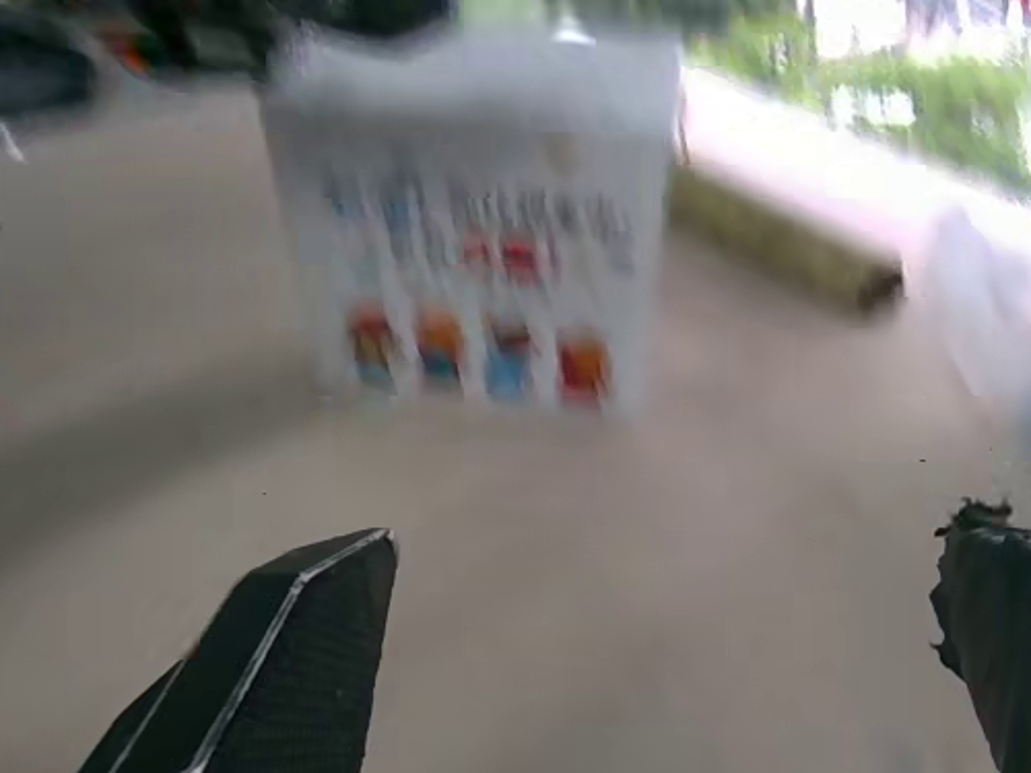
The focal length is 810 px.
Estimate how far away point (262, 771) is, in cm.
6.6
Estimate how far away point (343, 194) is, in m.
0.34
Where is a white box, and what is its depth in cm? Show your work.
Location: (483, 229)
Edge pixels: (277, 195), (664, 226)
Span in the image = sqrt((664 - 277)^2 + (226 - 195)^2) = 388 px
Actual span ≈ 16.6 cm
Depth = focal length * actual span / span in the image = 810 * 16.6 / 388 = 34.7 cm
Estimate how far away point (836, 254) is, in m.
0.44
